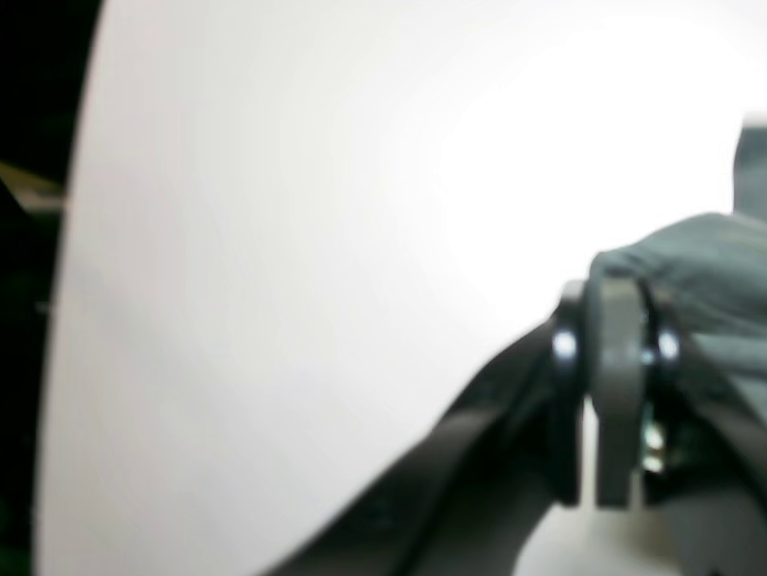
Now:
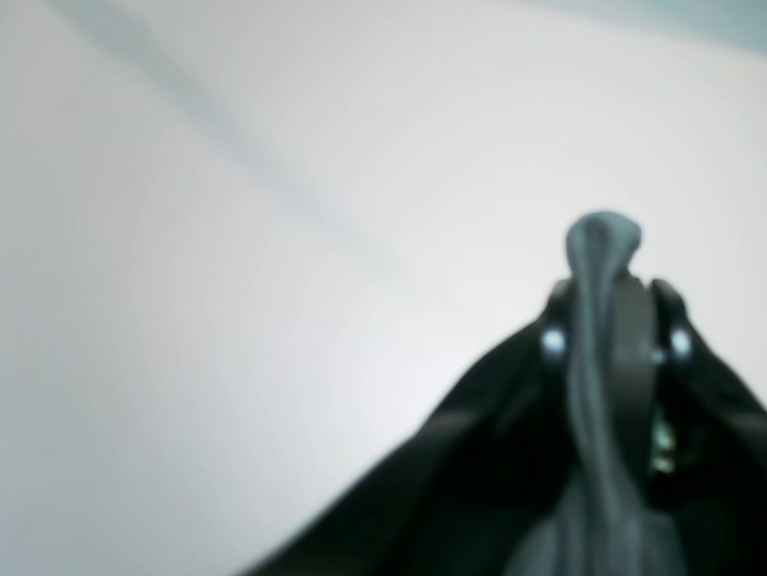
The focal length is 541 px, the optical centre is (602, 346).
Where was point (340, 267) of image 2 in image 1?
[679, 20]
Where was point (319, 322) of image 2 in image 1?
[671, 73]
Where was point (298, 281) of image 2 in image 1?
[646, 39]
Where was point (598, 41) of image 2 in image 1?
out of view
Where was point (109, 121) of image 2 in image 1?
out of view
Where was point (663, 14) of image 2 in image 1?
out of view
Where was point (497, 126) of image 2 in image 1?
out of view
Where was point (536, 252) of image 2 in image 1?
out of view
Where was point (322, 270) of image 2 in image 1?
[664, 26]
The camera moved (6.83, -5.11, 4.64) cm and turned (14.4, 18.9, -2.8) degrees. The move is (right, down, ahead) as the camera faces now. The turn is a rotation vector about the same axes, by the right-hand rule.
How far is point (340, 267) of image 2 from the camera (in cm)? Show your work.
In image 1: (679, 20)
Lens distortion: small
With the camera's turn undone = (679, 20) rotated by (-14.4, -18.9, 2.8) degrees = (511, 183)
Parallax in x = 511 - 340 = 171 px
Pixels from centre = 511 - 602 = -91 px
Depth = (focal length · move right - pixels from centre · move ahead) / parallax = (541 · 6.83 - (-91) · 4.64) / 171 = (3695.03 - (-422.24)) / 171 = 4117.27 / 171 = 24.1 cm
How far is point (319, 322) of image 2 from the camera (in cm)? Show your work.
In image 1: (671, 73)
Lens distortion: small
With the camera's turn undone = (671, 73) rotated by (-14.4, -18.9, 2.8) degrees = (501, 226)
Parallax in x = 501 - 319 = 182 px
Pixels from centre = 501 - 602 = -101 px
Depth = (focal length · move right - pixels from centre · move ahead) / parallax = (541 · 6.83 - (-101) · 4.64) / 182 = (3695.03 - (-468.64)) / 182 = 4163.67 / 182 = 22.9 cm
